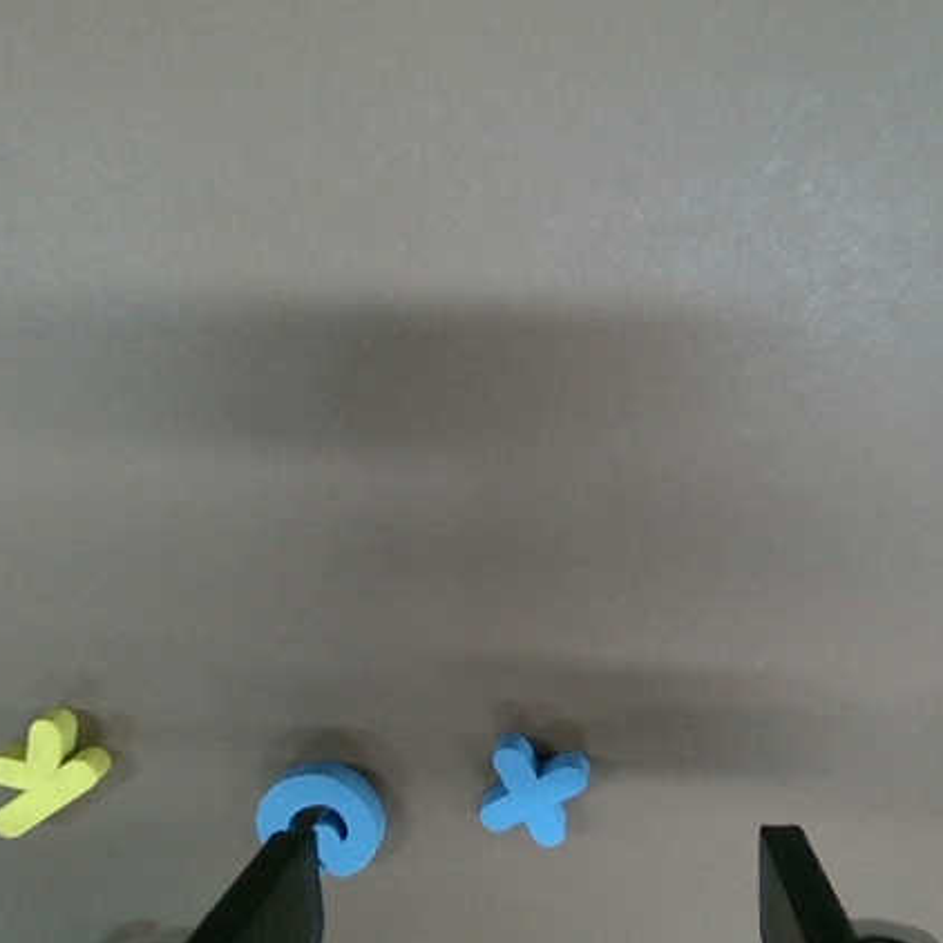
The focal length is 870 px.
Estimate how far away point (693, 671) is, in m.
0.214
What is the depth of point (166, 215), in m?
0.191
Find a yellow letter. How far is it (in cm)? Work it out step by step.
Location: (43, 769)
Opposite edges: (14, 746), (66, 808)
Apparent size = √((66 - 14)² + (808 - 746)²) = 81 px
Physical size ≈ 2.2 cm
Depth = focal length × physical size / apparent size = 870 × 2.2 / 81 = 23.6 cm
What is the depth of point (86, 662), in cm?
22.0
